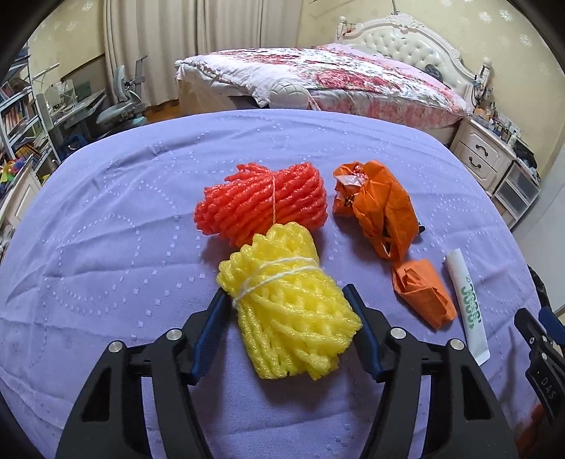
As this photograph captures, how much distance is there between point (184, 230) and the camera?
14.9 cm

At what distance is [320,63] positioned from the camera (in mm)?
718

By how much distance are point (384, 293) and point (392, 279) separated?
0.013 meters

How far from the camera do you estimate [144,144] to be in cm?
22.6

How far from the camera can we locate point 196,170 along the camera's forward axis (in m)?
0.195

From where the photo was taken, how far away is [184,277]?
0.127 m

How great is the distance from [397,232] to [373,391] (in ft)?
0.320

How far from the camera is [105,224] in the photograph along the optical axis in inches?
5.84

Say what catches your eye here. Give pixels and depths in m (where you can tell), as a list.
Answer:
- purple cloth [106, 230]: 0.144 m
- white tube [466, 310]
- orange bags [380, 208]: 0.127 m

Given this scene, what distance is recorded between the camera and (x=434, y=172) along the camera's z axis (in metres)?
0.224

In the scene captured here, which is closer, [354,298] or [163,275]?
[354,298]

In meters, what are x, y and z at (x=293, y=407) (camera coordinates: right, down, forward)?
(0.004, 0.087, 0.086)

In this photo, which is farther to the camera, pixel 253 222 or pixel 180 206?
pixel 180 206

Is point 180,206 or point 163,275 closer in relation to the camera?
point 163,275

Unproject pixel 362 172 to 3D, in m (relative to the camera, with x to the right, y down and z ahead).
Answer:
(0.055, -0.046, 0.143)

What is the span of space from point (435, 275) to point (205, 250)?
0.521ft

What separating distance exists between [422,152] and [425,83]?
139.2 cm

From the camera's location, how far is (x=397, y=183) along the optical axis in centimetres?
12.5
